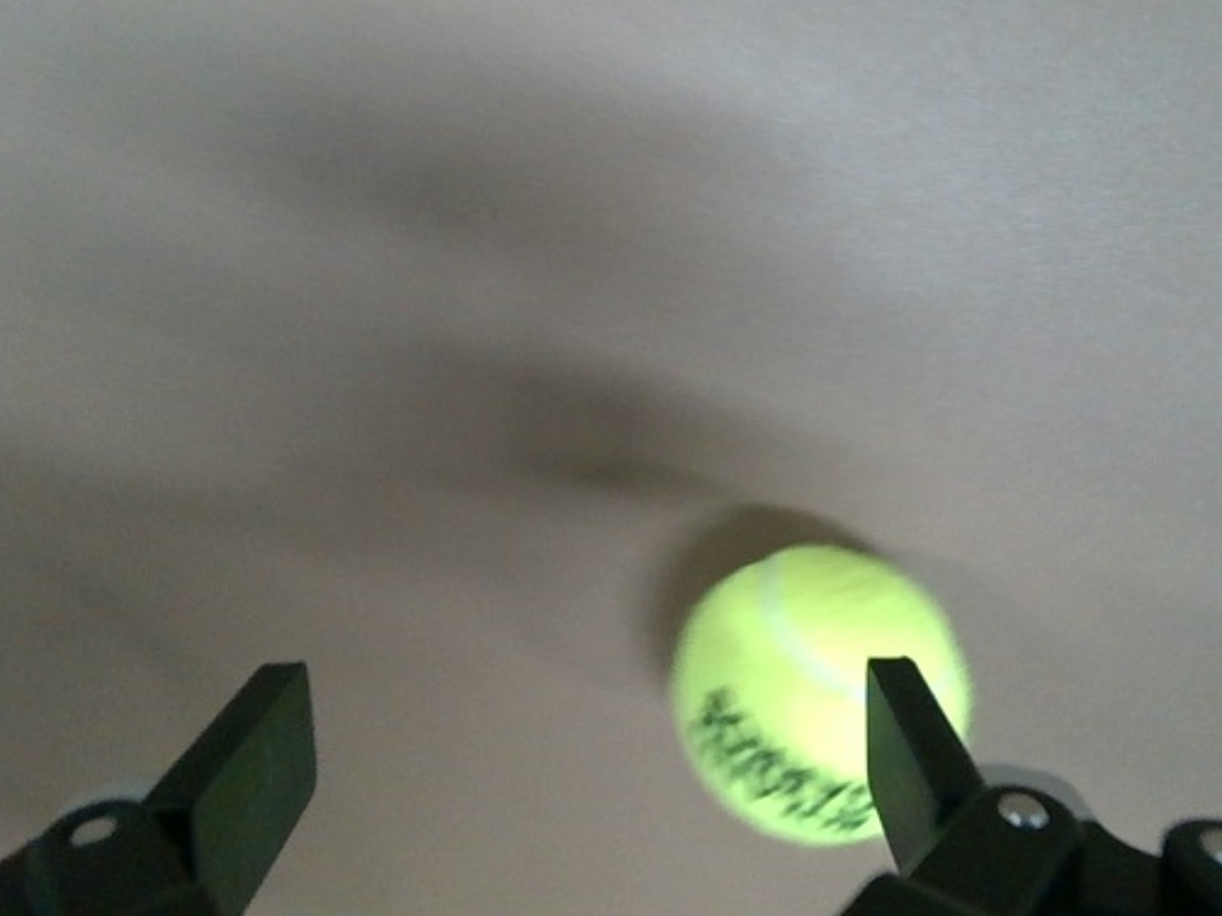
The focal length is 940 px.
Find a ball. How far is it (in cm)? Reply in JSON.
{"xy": [778, 642], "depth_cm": 20.2}
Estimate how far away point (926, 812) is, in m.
0.115
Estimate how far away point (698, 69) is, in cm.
22.8
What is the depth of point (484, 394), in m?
0.247
